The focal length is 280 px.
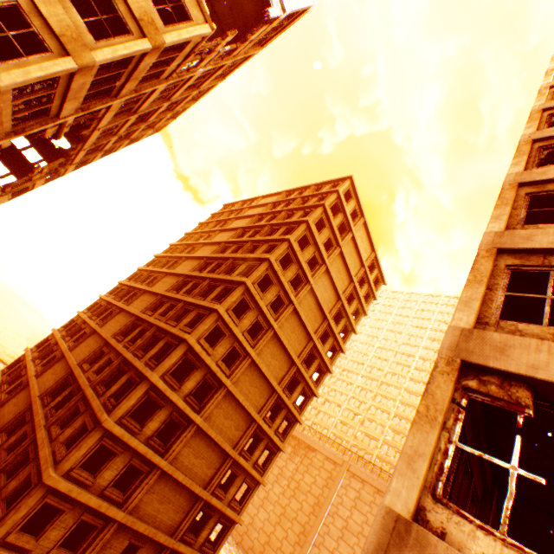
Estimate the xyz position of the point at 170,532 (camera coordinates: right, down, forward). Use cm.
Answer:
(-717, 1729, 1872)

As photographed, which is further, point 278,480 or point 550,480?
point 278,480

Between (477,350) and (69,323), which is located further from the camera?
(69,323)

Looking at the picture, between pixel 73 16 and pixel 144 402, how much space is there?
80.3ft

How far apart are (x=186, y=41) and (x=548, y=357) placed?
15656mm

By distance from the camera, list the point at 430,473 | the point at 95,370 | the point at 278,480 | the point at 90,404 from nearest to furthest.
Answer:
1. the point at 430,473
2. the point at 90,404
3. the point at 95,370
4. the point at 278,480

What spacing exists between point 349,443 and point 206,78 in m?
62.8

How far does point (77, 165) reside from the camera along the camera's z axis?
28.0 metres

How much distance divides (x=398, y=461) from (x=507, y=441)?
3.47 m

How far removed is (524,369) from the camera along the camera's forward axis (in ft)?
12.6

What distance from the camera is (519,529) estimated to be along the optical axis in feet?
24.6

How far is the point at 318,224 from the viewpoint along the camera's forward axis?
29.6 m

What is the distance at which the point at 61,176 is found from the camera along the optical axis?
93.2 ft

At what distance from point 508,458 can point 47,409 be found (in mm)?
25539

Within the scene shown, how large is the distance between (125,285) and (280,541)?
43006mm

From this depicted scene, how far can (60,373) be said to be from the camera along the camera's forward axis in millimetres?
23531

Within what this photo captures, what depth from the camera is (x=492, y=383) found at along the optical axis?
13.2 feet

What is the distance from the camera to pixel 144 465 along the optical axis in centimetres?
1706

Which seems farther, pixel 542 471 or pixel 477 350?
pixel 542 471

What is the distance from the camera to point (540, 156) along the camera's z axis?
913 cm

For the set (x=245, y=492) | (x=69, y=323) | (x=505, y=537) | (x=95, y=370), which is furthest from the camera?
(x=69, y=323)

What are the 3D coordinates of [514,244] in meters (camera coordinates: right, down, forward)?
(4.91, -0.67, 5.72)

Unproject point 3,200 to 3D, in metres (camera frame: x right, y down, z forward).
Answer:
(-23.54, -6.58, 23.80)
